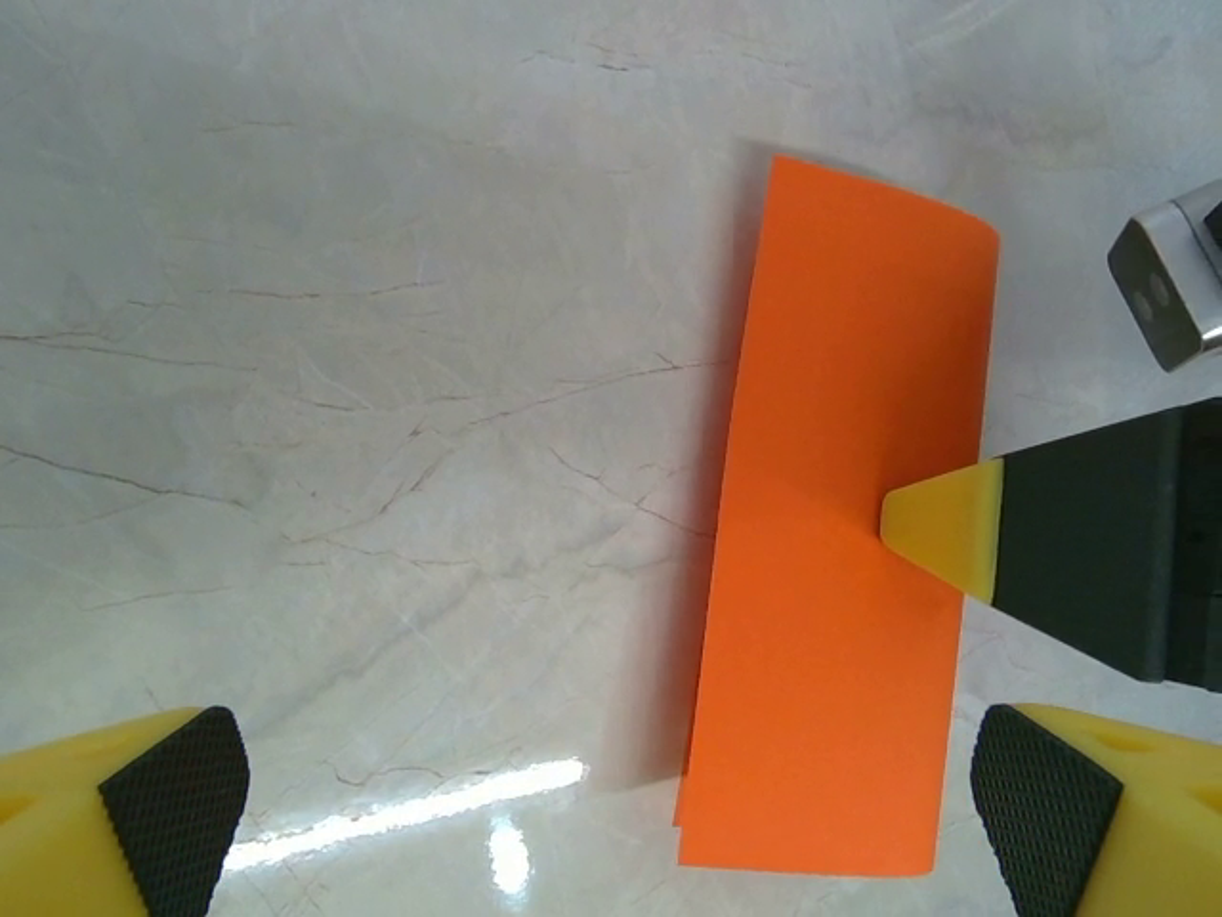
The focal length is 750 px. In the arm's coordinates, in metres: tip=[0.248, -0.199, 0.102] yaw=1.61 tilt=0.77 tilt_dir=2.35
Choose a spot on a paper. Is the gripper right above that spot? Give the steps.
Paper: at (841, 440)
Going straight down, the gripper lands at: (376, 635)
Offset right in the image ≈ 0.128 m
Offset up in the image ≈ 0.044 m
Image right, in the arm's axes = (cos(yaw), sin(yaw)) = (cos(1.61), sin(1.61)) = (-0.039, 0.999)
Image up, in the arm's axes = (-sin(yaw), cos(yaw)) = (-0.999, -0.039)
Move = offset right · image right + offset up · image up = 0.128 · (-0.039, 0.999) + 0.044 · (-0.999, -0.039) = (-0.049, 0.126) m
Goal = tip + move = (0.248, -0.199) + (-0.049, 0.126) = (0.199, -0.073) m
Distance to move = √((-0.049)² + 0.126²) = 0.135 m
Lined up (within 0.02 m)? 0.135 ≥ 0.02, so no
